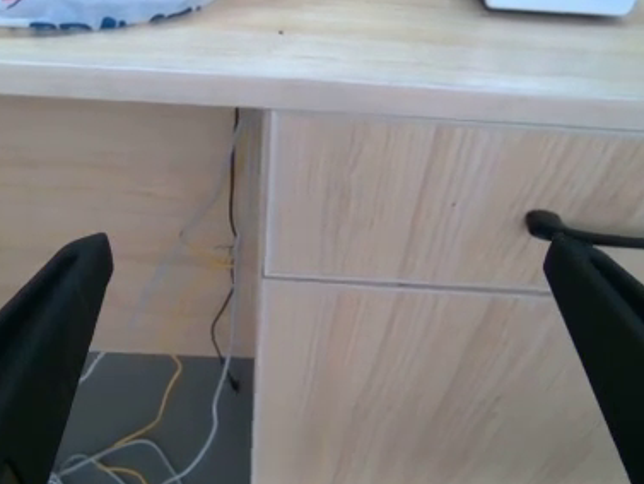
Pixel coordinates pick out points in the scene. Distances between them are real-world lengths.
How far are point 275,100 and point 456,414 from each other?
0.359 metres

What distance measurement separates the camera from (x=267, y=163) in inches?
12.79

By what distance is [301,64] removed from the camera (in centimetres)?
29.6

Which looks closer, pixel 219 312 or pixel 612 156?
pixel 612 156

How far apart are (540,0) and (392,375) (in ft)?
0.969

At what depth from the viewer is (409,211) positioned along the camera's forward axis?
357 mm

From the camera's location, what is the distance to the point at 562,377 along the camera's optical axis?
0.486 metres

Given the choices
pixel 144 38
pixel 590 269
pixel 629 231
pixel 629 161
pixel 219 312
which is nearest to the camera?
pixel 590 269

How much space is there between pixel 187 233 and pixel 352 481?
1.729ft

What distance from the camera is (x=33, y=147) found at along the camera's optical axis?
2.781 feet

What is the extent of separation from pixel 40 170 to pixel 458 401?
72.9 cm

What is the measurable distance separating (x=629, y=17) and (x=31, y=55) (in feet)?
1.175

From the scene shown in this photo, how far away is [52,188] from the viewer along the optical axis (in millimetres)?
900

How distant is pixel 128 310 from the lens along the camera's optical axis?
1107 mm

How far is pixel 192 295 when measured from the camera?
1.070 meters

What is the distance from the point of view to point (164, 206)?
924mm

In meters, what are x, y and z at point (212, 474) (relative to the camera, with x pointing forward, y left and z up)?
(1.045, 0.212, -0.449)

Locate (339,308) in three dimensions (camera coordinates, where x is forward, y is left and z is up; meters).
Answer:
(0.424, -0.012, -0.052)

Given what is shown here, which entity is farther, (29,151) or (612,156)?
(29,151)

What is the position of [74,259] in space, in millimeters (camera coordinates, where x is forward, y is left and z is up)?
(111, 50, -4)

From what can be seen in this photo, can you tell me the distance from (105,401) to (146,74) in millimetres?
997

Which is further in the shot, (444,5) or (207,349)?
(207,349)

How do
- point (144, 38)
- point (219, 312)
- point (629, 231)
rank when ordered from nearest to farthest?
point (144, 38)
point (629, 231)
point (219, 312)
